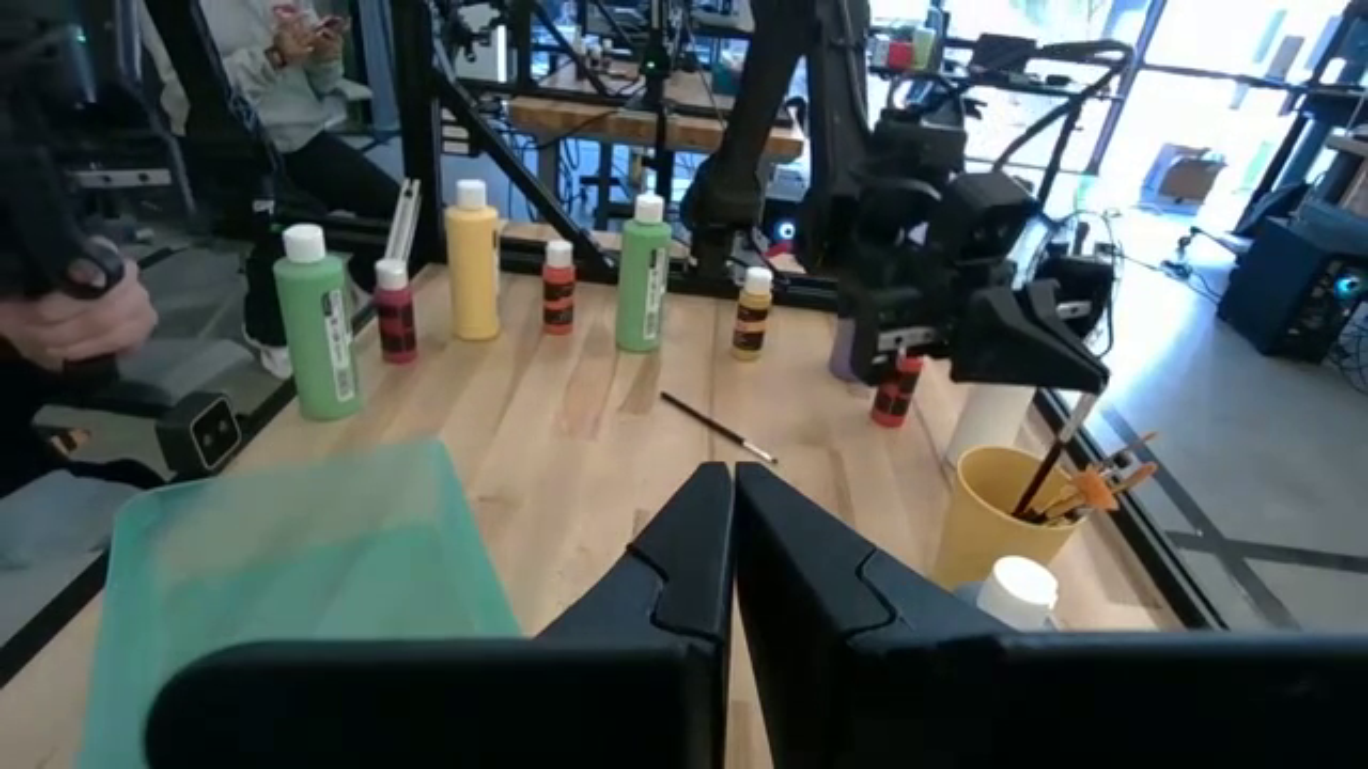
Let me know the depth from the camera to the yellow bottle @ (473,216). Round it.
~66 centimetres

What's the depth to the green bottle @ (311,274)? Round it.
~53 centimetres

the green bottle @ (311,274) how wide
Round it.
~5 centimetres

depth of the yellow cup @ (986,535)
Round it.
~43 centimetres

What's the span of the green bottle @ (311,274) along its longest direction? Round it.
~16 centimetres

